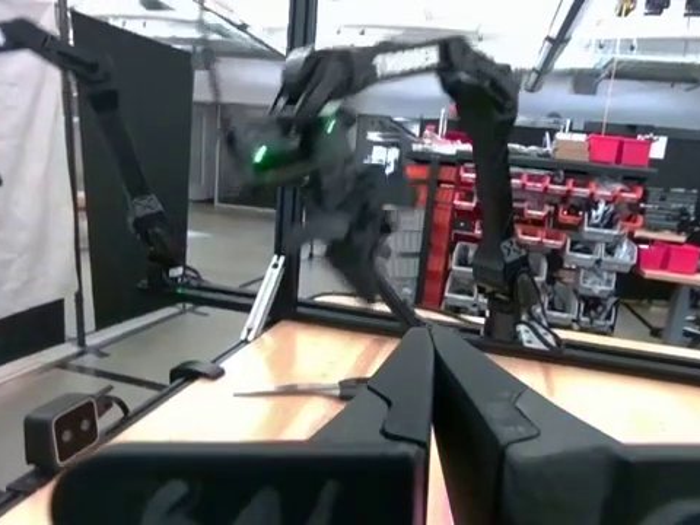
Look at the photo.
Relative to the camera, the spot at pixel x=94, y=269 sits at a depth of 2430 mm.
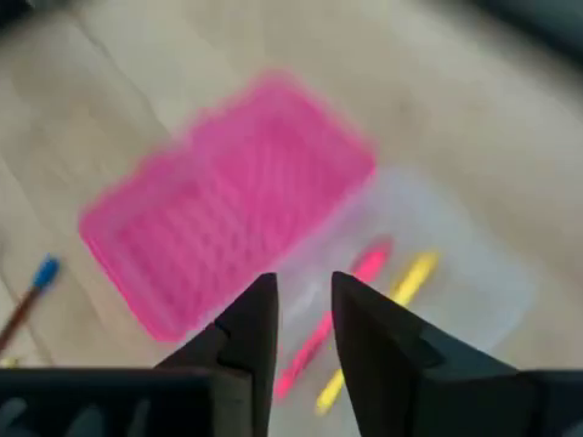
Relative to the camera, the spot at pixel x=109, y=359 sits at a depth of 284 mm.
